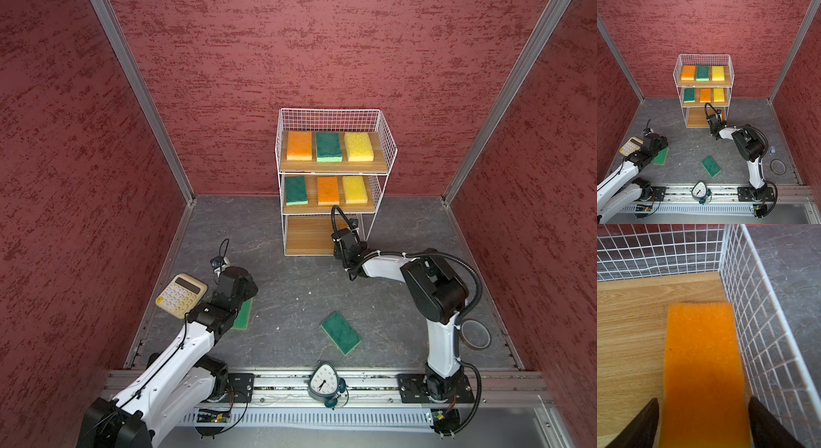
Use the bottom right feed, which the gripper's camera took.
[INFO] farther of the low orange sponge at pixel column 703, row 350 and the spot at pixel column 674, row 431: low orange sponge at pixel column 703, row 350
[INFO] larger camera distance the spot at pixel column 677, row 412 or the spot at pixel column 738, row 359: spot at pixel column 738, row 359
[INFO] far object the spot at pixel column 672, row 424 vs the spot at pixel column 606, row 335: spot at pixel column 606, row 335
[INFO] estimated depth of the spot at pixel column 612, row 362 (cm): 12.2
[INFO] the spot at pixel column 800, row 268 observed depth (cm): 21.5
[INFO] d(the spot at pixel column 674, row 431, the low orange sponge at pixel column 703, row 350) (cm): 6.1
